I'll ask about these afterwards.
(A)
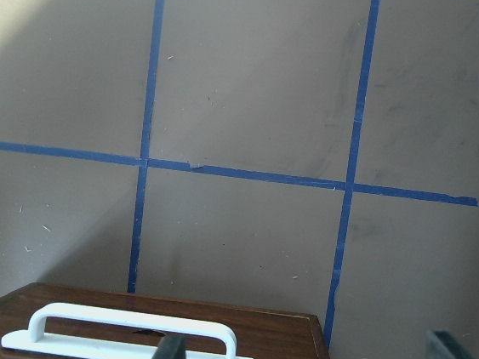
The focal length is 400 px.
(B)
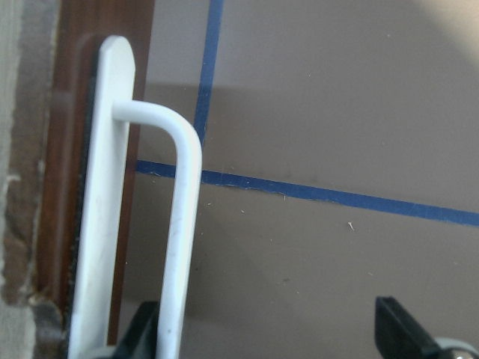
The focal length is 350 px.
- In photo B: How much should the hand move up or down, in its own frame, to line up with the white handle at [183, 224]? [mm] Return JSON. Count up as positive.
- {"up_mm": 48}
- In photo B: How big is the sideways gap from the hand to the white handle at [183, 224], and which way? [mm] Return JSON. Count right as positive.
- {"right_mm": -30}
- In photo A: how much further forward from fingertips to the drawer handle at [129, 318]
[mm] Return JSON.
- {"result_mm": 143}
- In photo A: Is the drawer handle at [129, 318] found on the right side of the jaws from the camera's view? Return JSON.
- {"result": false}
